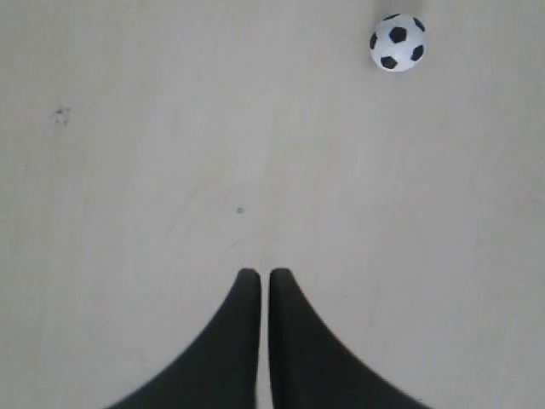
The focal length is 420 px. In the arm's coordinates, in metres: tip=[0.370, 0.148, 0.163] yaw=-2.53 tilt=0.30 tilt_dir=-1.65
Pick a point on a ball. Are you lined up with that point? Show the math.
Ball: at (398, 38)
Going straight down, the gripper lands at: (217, 202)
Error right in the picture ≈ 0.120 m
Error up in the picture ≈ 0.111 m
Picture right, in the arm's axes = (cos(yaw), sin(yaw)) = (cos(-2.53), sin(-2.53)) = (-0.819, -0.574)
Picture up, in the arm's axes = (-sin(yaw), cos(yaw)) = (0.574, -0.819)
Move = error right × picture right + error up × picture up = 0.120 × (-0.819, -0.574) + 0.111 × (0.574, -0.819) = (-0.035, -0.160) m
Target = tip + move = (0.370, 0.148) + (-0.035, -0.160) = (0.335, -0.012) m
Length of the move = √((-0.035)² + (-0.160)²) = 0.164 m
Lined up (within 0.02 m)? 0.164 ≥ 0.02, so no
